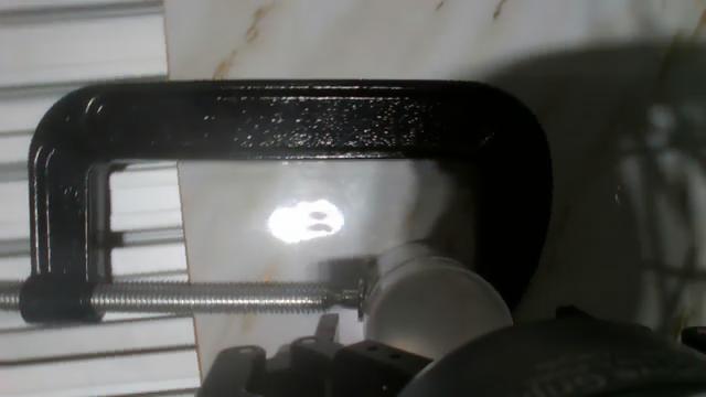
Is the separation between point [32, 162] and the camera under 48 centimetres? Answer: yep
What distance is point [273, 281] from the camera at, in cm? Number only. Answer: 29.9
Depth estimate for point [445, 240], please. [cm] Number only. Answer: 30.0
